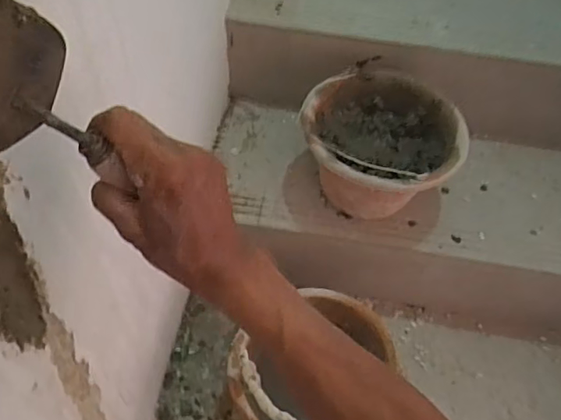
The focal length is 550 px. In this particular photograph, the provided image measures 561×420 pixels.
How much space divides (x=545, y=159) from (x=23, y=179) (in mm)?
913

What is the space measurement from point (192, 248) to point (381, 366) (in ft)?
0.47

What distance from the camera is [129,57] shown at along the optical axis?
537 mm

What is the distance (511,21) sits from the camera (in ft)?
3.15

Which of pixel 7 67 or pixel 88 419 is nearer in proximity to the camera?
pixel 7 67

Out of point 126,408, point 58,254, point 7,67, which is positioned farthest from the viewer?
point 126,408

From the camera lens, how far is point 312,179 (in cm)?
96.2

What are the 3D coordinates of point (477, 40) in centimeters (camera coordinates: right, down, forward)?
(32.6, -28.3, 92.4)

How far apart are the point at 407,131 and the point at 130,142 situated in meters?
0.67

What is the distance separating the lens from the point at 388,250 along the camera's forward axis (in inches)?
37.69

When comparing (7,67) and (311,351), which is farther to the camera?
(311,351)

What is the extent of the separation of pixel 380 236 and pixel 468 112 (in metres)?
0.40

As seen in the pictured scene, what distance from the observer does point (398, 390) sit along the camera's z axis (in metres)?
0.34

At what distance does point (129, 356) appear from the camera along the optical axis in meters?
0.70

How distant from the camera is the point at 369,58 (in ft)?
3.14

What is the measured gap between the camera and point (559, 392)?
970 mm

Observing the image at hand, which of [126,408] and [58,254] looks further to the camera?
[126,408]

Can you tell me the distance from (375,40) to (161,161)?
0.70 meters

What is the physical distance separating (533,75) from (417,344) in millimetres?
556

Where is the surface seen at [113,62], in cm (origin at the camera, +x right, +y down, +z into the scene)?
(-15.5, -13.7, 50.3)

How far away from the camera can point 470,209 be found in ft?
3.23

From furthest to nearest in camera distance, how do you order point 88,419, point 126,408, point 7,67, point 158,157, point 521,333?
point 521,333, point 126,408, point 88,419, point 158,157, point 7,67

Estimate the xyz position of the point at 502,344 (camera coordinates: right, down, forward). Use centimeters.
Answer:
(40.7, 24.8, 101.5)
